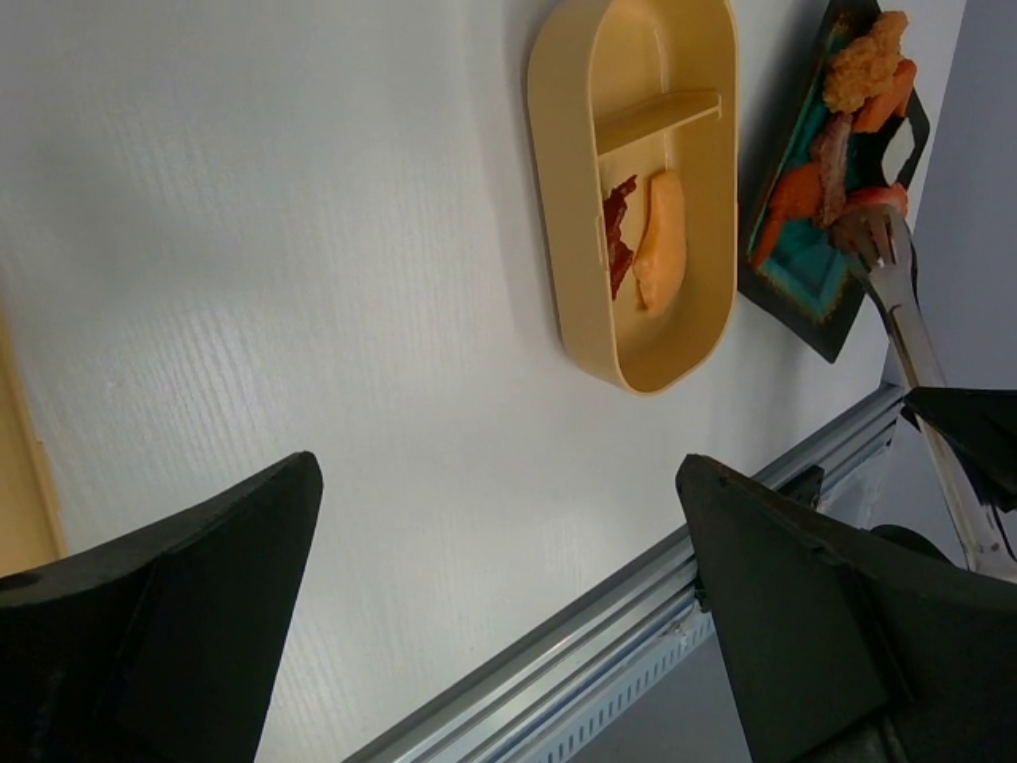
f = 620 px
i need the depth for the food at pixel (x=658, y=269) about 34.2 centimeters
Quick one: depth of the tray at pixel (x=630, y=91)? about 30.0 centimeters
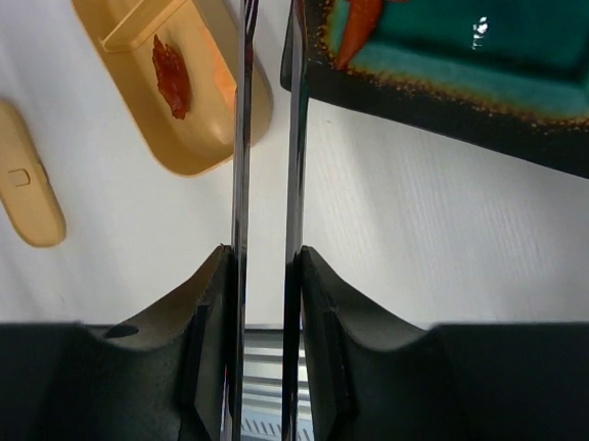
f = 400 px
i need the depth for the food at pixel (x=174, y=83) about 31.2 centimeters
